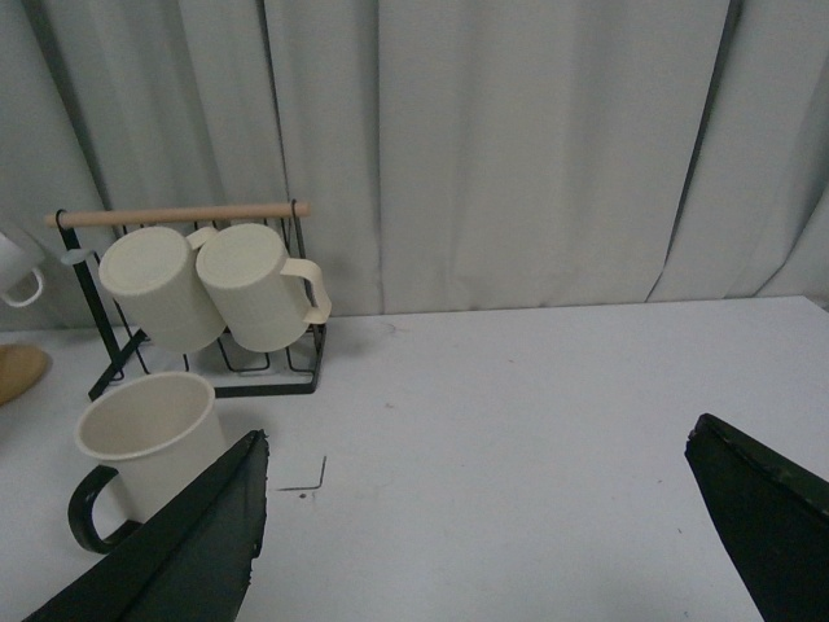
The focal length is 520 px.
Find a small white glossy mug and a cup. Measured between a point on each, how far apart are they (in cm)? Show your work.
Small white glossy mug: pixel (148, 268), depth ~ 42.2 cm
Cup: pixel (150, 433), depth ~ 41.8 cm
Offset in the image plane ~ 13.5 cm
Depth offset = 42.2 - 41.8 = 0.4 cm
Total distance = sqrt(offset in the image plane**2 + depth offset**2) = sqrt(13.5**2 + 0.4**2) = 13.5 cm
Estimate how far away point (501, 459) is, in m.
0.442
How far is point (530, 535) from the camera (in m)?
0.377
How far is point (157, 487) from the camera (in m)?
0.351
